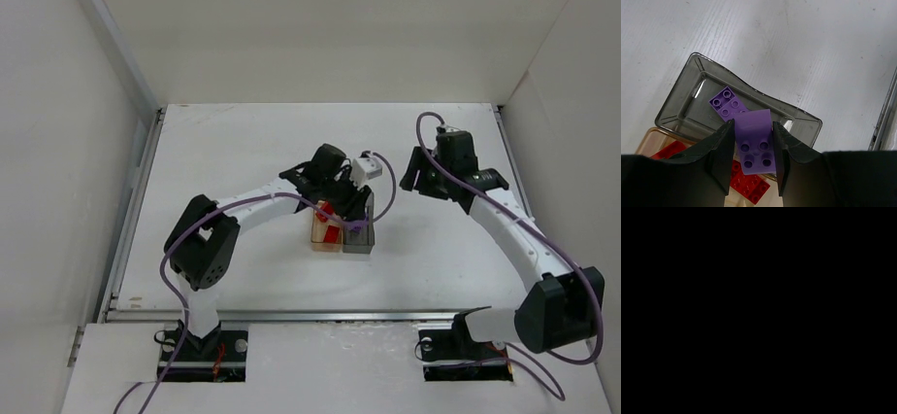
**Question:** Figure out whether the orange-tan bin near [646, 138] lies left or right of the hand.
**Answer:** left

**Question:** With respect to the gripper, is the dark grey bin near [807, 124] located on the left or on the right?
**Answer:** right

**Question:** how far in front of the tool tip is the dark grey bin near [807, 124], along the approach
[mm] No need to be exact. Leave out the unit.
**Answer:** 59

